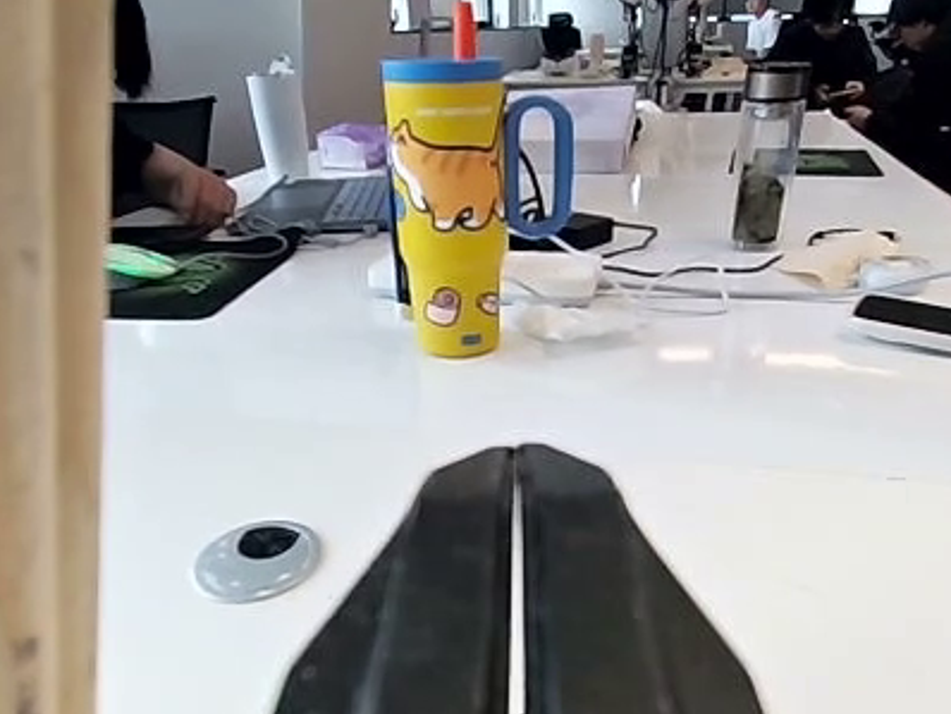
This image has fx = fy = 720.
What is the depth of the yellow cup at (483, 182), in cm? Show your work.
Actual size ≈ 17.8 cm
Endpoints: (473, 61), (498, 341)
Size in pixels = √((498 - 473)² + (341 - 61)²) = 281 px
Depth = focal length · actual size / size in pixels = 720 · 17.8 / 281 = 45.6 cm
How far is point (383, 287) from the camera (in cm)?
62.4
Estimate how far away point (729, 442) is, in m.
0.398
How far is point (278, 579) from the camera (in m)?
0.309
